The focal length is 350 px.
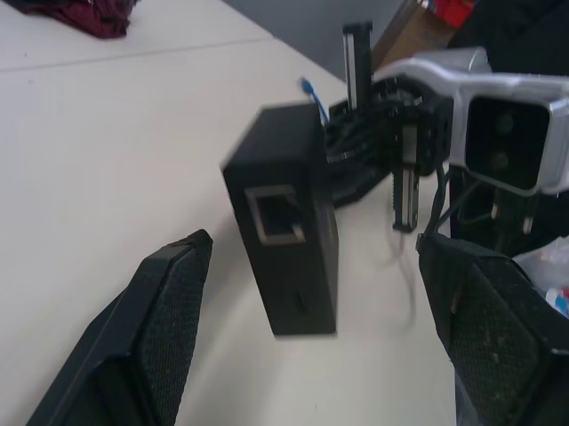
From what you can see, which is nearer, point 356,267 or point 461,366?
point 461,366

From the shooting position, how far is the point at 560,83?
0.142 metres

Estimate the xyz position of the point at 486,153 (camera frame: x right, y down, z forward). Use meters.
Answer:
(0.094, -0.028, 0.162)

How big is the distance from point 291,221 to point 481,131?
4.79 inches

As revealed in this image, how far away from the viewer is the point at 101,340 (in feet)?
0.192

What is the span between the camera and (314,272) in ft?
0.317

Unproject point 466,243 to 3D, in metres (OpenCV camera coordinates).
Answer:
(0.047, 0.007, 0.090)

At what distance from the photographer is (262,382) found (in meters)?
0.178

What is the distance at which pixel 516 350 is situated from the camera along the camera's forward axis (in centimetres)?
6.0

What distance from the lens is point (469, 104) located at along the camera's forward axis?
163mm

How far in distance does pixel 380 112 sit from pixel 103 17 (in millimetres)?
329

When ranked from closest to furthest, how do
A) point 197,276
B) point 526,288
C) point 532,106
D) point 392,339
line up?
point 526,288 < point 197,276 < point 532,106 < point 392,339

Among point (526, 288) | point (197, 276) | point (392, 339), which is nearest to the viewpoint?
point (526, 288)

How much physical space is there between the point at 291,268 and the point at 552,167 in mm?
121

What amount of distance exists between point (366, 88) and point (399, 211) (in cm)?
7.7

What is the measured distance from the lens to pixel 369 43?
0.540ft

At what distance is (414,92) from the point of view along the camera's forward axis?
0.589ft

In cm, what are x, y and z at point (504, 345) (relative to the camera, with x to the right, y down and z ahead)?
(4.0, 2.4, 6.2)

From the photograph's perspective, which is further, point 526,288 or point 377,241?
point 377,241

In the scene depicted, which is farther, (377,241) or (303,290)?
(377,241)

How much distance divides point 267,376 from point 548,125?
170 millimetres

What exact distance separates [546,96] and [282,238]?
0.416 feet

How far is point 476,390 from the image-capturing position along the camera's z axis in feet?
0.235
